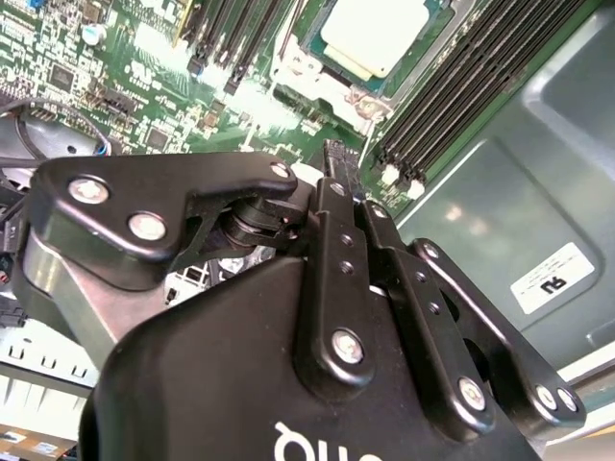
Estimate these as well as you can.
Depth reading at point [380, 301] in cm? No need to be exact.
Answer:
10
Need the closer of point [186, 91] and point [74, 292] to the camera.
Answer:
point [74, 292]
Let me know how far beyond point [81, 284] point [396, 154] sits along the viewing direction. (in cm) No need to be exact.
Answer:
17
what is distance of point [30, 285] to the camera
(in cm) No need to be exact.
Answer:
8
